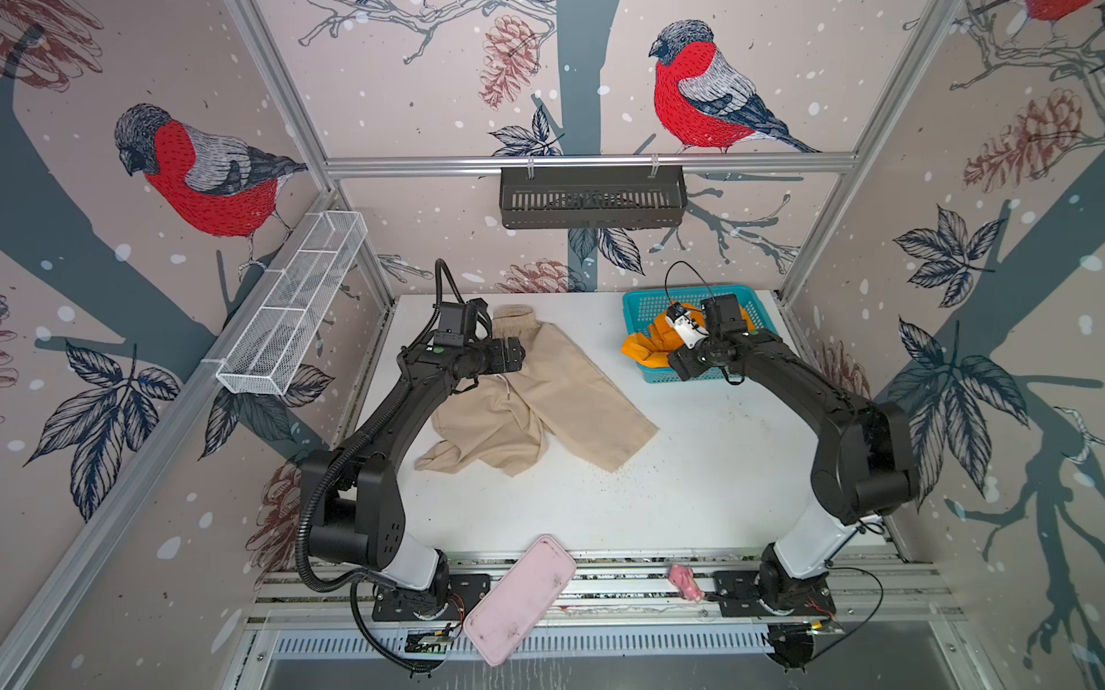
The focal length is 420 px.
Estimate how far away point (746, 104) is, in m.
0.88
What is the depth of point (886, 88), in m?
0.83
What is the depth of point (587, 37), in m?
0.79
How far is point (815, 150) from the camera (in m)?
0.95
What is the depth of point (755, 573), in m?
0.76
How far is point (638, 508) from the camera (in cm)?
84.8
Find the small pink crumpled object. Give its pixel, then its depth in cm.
(682, 577), 73.3 cm
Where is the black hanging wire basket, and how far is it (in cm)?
(528, 201), 95.1 cm
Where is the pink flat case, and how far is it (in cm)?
(504, 621), 69.4 cm
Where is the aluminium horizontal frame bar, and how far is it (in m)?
(593, 164), 0.921 m
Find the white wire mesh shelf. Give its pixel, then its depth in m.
(262, 357), 0.706 m
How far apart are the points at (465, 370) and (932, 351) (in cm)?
82.7
